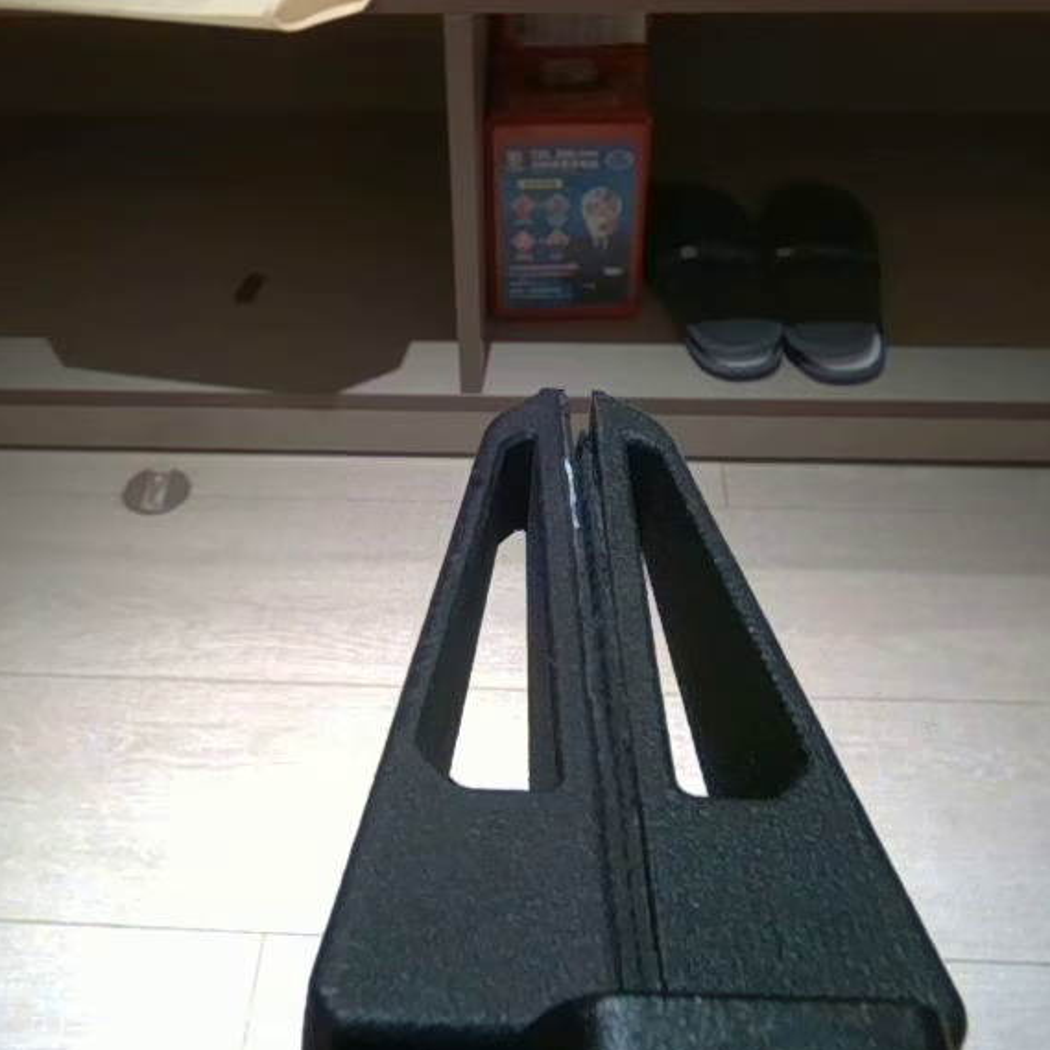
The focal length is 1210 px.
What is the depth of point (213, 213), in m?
1.235
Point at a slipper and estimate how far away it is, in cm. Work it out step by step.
Pixel: (812, 218)
Edge pixels: (772, 290), (880, 276)
Span in pixels = √((880 − 772)² + (290 − 276)²) = 109 px
True span ≈ 10.3 cm
Depth = focal length × true span / span in pixels = 1210 × 10.3 / 109 = 114.3 cm
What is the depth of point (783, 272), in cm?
108.3
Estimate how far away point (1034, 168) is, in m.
1.239
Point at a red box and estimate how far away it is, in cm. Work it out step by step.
Pixel: (567, 122)
Edge pixels: (568, 48), (568, 316)
Span in pixels = 316 − 48 = 268 px
True span ≈ 23.0 cm
Depth = focal length × true span / span in pixels = 1210 × 23.0 / 268 = 103.8 cm
